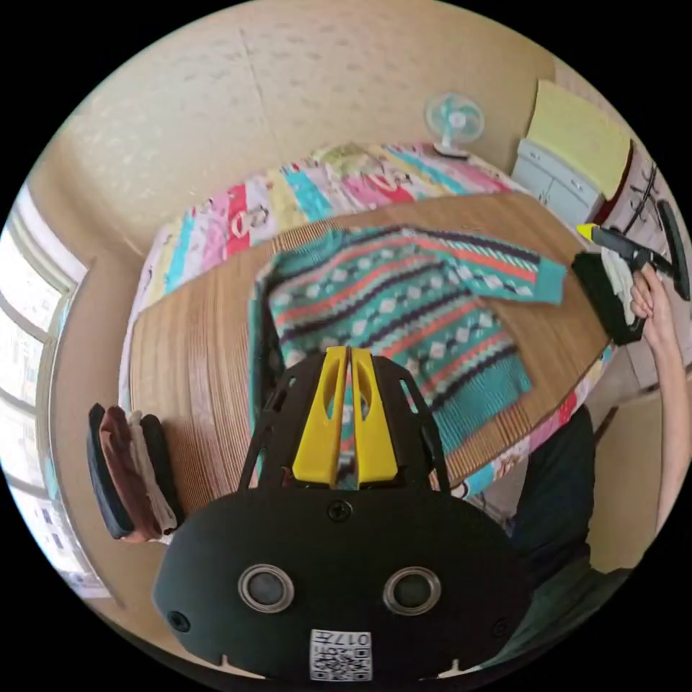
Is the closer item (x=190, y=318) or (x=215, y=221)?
(x=190, y=318)

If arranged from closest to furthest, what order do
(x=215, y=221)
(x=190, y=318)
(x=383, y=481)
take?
(x=383, y=481)
(x=190, y=318)
(x=215, y=221)

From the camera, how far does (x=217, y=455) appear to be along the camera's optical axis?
1.313 feet

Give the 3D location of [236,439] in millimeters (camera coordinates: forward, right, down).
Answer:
(412, -262, 203)

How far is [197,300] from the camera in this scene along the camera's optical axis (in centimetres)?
59.6

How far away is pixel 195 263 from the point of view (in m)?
0.682

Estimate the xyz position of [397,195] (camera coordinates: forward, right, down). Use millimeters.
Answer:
(683, 202, -646)

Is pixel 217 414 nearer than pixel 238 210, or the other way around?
pixel 217 414

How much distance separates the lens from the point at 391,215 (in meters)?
0.630

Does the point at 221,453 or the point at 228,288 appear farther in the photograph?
the point at 228,288

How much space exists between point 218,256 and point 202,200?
2.684ft

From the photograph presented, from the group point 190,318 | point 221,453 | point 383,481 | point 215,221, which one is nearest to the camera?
point 383,481

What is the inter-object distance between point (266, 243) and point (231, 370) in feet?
1.554

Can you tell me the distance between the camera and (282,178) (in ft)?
2.818

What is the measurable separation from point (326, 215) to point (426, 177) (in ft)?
1.891

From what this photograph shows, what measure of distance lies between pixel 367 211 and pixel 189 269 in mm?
776

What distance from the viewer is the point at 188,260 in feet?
2.307

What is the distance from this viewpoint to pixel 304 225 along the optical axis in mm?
658

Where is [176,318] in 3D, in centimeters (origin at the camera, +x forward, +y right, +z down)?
(58.4, -63.2, -12.6)

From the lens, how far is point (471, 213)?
23.80 inches

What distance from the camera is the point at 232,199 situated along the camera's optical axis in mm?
851

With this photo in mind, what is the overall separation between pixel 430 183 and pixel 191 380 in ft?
4.035

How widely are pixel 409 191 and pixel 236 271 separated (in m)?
0.771
